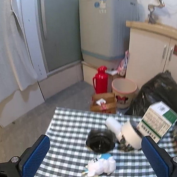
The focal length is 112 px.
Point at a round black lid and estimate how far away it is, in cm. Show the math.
Pixel: (100, 140)
Edges: (85, 141), (115, 141)
Size in pixels = 115 - 85 = 30 px
Actual size ≈ 7.4 cm
Distance = focal length × actual size / size in pixels = 112 × 7.4 / 30 = 27.6 cm
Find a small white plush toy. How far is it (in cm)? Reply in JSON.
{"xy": [101, 165], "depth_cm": 21.0}
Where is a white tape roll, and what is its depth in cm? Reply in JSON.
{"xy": [129, 136], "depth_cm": 24.5}
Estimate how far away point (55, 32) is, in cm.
88.7
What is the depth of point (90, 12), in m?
0.76
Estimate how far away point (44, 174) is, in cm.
21.9
